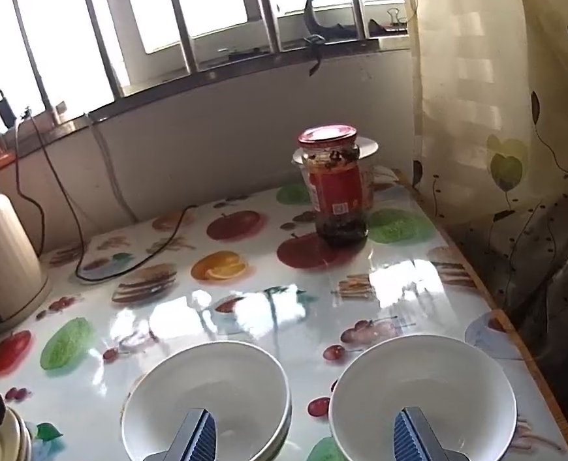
* **the point at (x=452, y=171) camera range:** 54.4 centimeters.
* **estimated depth of the point at (x=437, y=330):** 32.6 centimeters.
* **camera range to the point at (x=254, y=99):** 64.5 centimeters.
* **the point at (x=365, y=31) distance from viewpoint:** 60.9 centimeters.
* **the point at (x=518, y=360) distance from viewpoint:** 27.3 centimeters.
* **the point at (x=460, y=378) z distance from camera:** 22.5 centimeters.
* **the point at (x=40, y=342) camera distance:** 44.9 centimeters.
* **Euclidean the point at (x=452, y=171)–the point at (x=254, y=99):** 33.2 centimeters.
